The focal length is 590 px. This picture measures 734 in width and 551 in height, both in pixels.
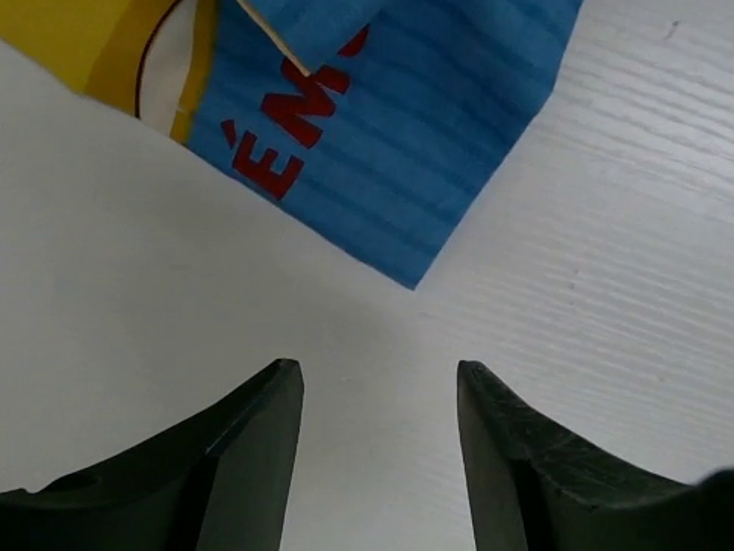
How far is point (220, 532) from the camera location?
0.278ft

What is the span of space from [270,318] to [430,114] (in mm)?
84

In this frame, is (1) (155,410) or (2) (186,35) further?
(1) (155,410)

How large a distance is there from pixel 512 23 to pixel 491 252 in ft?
0.226

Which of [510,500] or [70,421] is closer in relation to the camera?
[510,500]

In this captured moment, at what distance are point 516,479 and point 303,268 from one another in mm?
131

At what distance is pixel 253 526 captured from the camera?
103 mm

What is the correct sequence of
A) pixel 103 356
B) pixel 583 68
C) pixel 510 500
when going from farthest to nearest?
1. pixel 103 356
2. pixel 583 68
3. pixel 510 500

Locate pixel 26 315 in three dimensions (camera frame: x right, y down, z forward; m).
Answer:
(-0.120, 0.014, 0.213)

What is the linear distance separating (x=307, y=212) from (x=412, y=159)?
0.037m

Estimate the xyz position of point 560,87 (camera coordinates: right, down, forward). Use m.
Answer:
(0.057, -0.055, 0.174)

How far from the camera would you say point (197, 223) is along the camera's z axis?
0.648 ft

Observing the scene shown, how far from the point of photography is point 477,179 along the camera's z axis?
0.179 meters

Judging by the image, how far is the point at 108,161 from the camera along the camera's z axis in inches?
7.77

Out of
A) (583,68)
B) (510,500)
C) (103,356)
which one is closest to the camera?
(510,500)

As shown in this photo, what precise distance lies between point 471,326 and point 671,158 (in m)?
0.079

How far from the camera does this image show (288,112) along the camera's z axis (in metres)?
0.184

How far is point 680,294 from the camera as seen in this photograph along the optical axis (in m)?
0.181

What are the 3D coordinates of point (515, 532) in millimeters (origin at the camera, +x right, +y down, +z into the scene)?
(20, 34, 76)

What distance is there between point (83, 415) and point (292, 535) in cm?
8.8

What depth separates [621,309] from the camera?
0.605 feet

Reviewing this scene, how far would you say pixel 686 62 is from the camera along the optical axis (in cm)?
16.8
